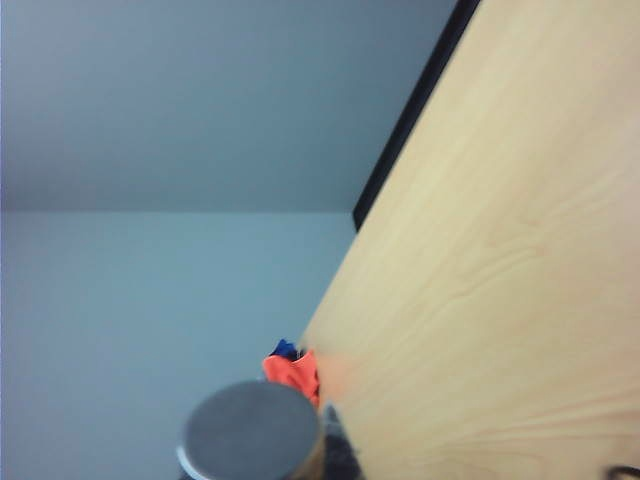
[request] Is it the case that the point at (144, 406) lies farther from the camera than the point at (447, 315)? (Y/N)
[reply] Y
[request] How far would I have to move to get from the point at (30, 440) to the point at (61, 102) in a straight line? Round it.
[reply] approximately 1.3 m
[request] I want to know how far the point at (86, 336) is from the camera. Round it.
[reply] approximately 1.9 m
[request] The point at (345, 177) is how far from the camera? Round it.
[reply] approximately 2.5 m
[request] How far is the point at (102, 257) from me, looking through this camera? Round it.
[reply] approximately 2.1 m
